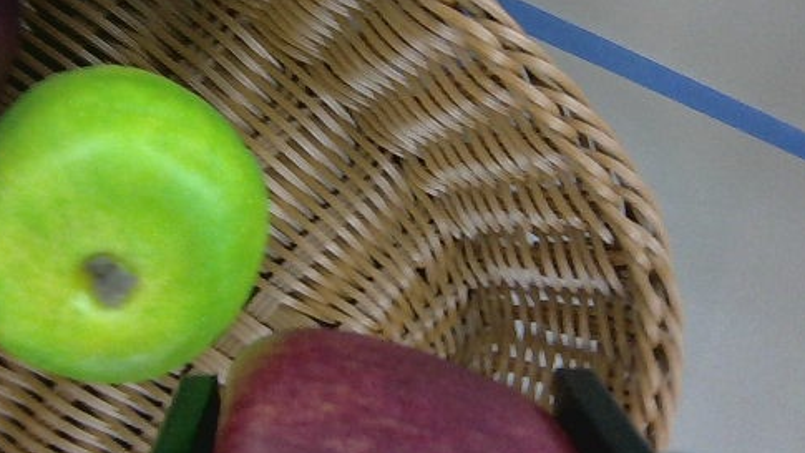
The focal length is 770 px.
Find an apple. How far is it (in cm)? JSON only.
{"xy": [108, 233], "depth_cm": 17.7}
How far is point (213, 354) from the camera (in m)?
0.246
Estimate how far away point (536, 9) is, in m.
0.269
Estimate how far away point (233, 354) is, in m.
0.257
